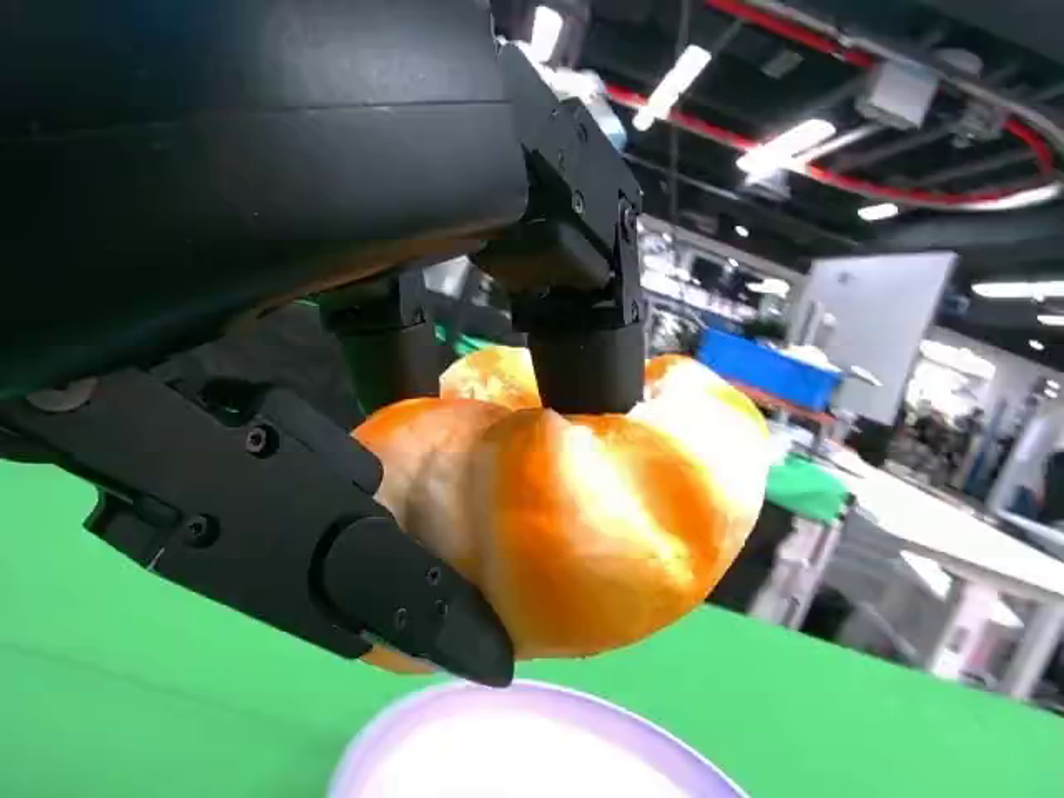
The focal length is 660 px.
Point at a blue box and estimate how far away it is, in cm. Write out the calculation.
Position in the image: (737, 358)
Edge pixels: (700, 347), (831, 394)
Size in the image = √((831 − 700)² + (394 − 347)²) = 139 px
Actual size ≈ 23.5 cm
Depth = focal length × actual size / size in the image = 660 × 23.5 / 139 = 111.6 cm
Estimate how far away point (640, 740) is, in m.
0.325
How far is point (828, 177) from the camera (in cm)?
540.4
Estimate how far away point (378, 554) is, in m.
0.097
